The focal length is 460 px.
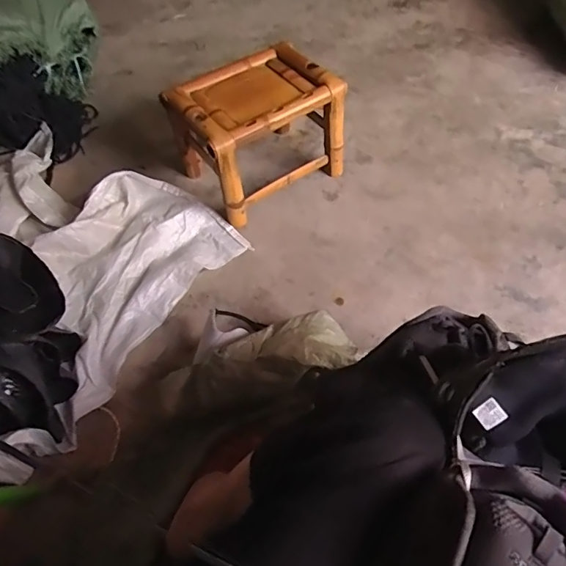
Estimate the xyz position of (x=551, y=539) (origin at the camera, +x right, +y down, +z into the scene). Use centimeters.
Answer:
(17.2, 16.4, 29.1)

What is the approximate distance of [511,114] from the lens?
136.1cm

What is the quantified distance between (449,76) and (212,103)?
86.3 cm

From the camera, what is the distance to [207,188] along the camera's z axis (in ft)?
4.234

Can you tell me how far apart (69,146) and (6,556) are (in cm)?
113.6

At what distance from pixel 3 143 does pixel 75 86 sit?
361 mm

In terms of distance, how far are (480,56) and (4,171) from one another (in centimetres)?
158.0

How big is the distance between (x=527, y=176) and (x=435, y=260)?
1.349 feet

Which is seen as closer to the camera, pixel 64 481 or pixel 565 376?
pixel 565 376

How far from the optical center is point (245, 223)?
114.9 centimetres

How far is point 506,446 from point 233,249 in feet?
2.531

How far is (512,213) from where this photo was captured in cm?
113.6

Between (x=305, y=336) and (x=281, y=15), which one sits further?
(x=281, y=15)

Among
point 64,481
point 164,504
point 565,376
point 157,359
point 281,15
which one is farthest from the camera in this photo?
point 281,15

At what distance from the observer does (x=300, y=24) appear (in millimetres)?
1881

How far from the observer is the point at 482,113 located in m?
1.373

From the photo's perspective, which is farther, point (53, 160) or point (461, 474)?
point (53, 160)

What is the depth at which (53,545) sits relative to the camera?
714 mm

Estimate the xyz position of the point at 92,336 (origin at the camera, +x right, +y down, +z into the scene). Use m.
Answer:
(-0.403, 0.114, 0.964)

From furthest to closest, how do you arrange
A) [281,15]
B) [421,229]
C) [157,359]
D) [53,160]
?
[281,15] > [53,160] > [421,229] > [157,359]

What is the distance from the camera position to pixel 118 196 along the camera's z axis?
3.909 ft

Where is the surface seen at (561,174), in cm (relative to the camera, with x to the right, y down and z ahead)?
(74.0, -28.7, 120.8)

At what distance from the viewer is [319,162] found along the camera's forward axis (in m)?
1.214
